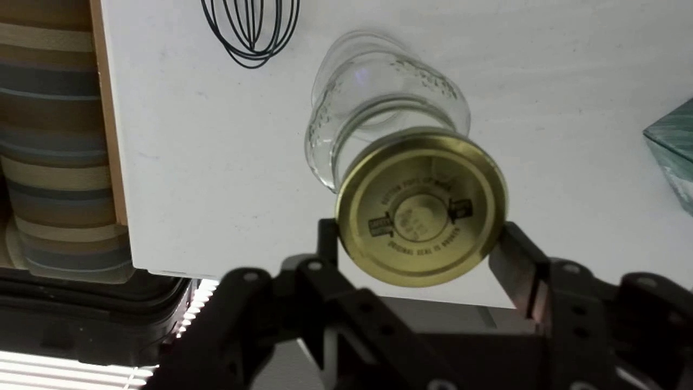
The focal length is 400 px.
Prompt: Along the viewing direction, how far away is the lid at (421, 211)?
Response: Looks like 14.9cm.

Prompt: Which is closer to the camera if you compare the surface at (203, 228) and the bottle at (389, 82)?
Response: The closer one is the bottle at (389, 82).

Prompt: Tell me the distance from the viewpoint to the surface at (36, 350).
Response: 74.2cm or so.

